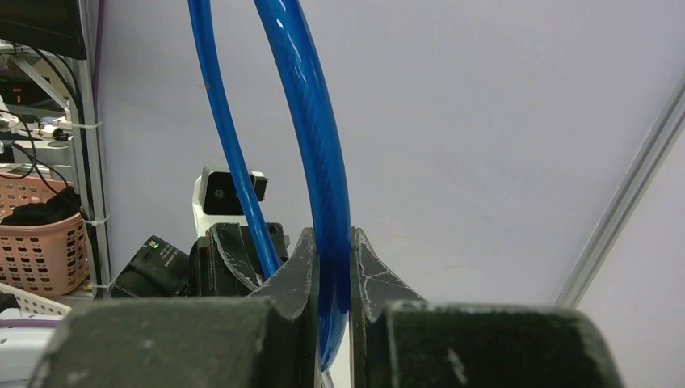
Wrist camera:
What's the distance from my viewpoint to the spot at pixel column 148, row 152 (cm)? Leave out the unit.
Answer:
60.3
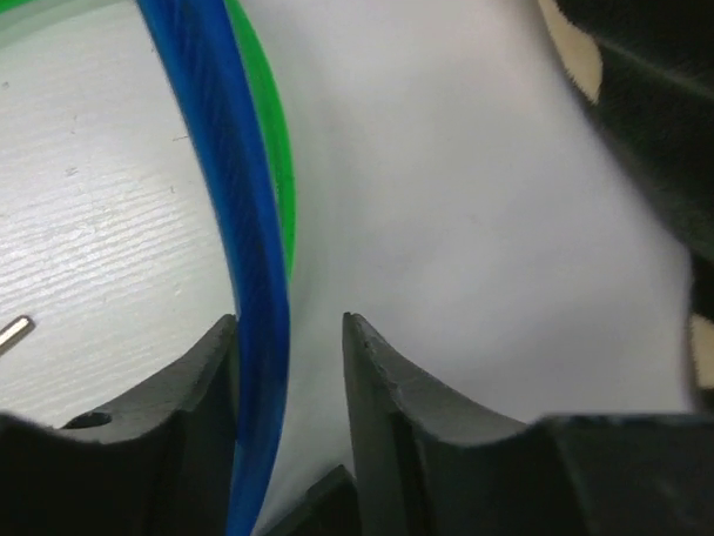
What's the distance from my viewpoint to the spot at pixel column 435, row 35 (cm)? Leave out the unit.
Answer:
22.1
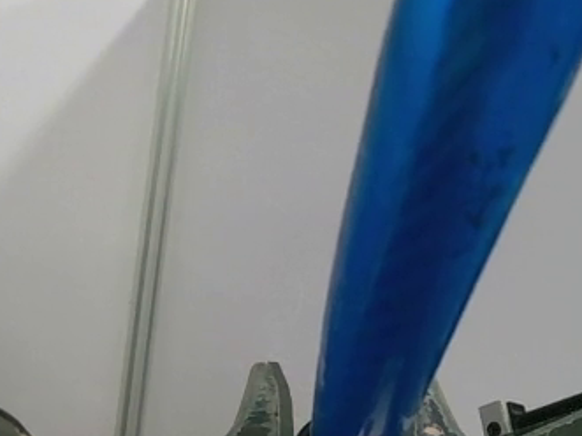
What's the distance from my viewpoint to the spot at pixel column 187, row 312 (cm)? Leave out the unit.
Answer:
111.2
